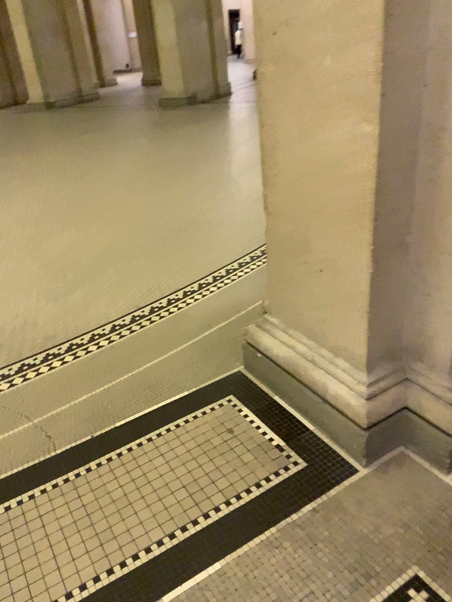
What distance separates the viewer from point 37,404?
2.14 metres

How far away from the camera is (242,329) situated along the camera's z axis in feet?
8.27

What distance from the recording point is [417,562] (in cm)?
137

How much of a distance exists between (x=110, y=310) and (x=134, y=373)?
69 cm

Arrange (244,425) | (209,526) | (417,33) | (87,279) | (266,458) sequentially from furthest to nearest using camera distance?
(87,279), (244,425), (266,458), (209,526), (417,33)

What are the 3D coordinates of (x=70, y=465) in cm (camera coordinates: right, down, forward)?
(-56, 62, 180)

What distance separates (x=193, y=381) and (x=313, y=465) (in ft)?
2.27

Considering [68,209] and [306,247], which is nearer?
[306,247]

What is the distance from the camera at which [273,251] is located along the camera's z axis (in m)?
1.90

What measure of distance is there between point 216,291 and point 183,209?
170cm

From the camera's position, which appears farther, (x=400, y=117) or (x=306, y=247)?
(x=306, y=247)

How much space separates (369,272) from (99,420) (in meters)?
1.22

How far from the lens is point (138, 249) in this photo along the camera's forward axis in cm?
369

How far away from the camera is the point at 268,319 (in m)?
2.12

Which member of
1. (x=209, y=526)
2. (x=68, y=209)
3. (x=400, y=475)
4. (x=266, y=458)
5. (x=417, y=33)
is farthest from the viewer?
(x=68, y=209)

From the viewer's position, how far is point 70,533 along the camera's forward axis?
155cm

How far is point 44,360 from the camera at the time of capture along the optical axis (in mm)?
2439

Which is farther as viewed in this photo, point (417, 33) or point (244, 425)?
point (244, 425)

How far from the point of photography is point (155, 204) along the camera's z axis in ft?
15.3

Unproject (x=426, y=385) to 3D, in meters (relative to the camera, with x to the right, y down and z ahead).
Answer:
(0.66, 0.30, 1.64)

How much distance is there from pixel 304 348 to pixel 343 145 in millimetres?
787

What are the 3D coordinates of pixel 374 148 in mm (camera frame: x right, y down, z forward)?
(399, -392, 1334)

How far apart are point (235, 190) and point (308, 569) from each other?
153 inches
